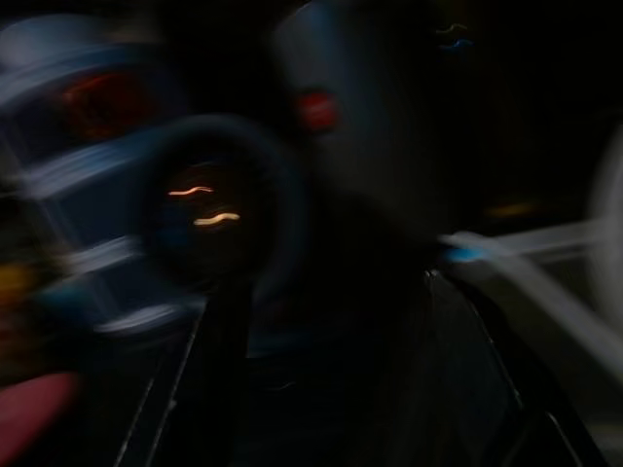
which one closer to camera, pixel (184, 342) or pixel (435, 290)? Answer: pixel (184, 342)
If you measured straight from pixel (435, 290) to pixel (293, 271) with a ruler, what would you get? Measure in cm. Number only. Answer: 18.3
Of the two, pixel (551, 284) and pixel (293, 271), which one is farther back? Answer: pixel (551, 284)
Is pixel (459, 295) farther from the camera than pixel (83, 120), or is it the other way around? Answer: pixel (83, 120)
How far into the scene is pixel (454, 407), counting from the camera? Measure in cm. Number only. Answer: 8.7
